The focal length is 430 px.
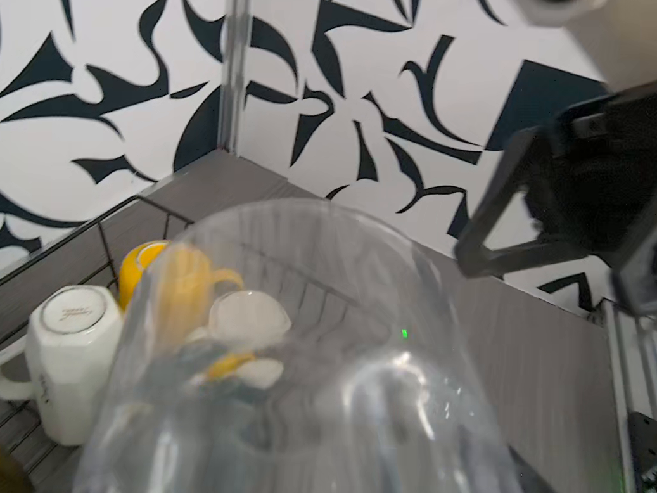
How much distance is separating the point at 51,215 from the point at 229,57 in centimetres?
41.6

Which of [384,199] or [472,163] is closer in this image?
[472,163]

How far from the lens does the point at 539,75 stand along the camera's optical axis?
2.018ft

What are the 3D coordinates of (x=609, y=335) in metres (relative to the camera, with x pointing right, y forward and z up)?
(0.405, 0.668, -0.119)

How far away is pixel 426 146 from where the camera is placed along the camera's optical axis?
28.71 inches

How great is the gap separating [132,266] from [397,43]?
0.52 meters

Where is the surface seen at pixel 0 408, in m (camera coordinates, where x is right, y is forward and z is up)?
(-0.311, 0.383, -0.143)

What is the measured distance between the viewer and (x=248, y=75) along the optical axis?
0.81 metres

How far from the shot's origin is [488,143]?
0.69 metres

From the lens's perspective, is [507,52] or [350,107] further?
[350,107]

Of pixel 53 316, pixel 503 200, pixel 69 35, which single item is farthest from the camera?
pixel 69 35

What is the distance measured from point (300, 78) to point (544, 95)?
39.3 centimetres

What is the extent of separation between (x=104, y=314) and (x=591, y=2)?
1.116 feet

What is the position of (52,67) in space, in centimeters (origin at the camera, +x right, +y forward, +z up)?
(-34.2, 48.5, 20.8)

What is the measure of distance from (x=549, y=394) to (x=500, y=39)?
1.471 feet

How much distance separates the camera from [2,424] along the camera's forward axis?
374mm

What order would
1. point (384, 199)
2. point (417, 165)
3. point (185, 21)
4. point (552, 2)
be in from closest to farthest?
point (552, 2) → point (185, 21) → point (417, 165) → point (384, 199)

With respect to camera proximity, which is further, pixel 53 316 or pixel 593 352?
pixel 593 352

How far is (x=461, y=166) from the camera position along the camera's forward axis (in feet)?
2.37

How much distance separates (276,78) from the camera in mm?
784

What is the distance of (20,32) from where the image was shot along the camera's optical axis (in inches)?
17.10

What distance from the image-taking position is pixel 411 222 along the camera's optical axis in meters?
0.81

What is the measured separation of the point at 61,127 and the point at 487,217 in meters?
0.56
